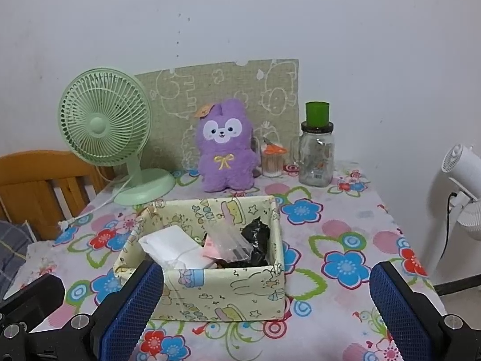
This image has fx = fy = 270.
To head to the box at (244, 294), should the purple plush toy move down or up in the image?
(A) up
(B) down
B
Is the purple plush toy too wide for a parallel gripper with a 30 centimetres stroke?
(A) No
(B) Yes
A
Does moving the purple plush toy to where the box at (244, 294) is mean moving it farther from the camera or closer to the camera?
(A) closer
(B) farther
A
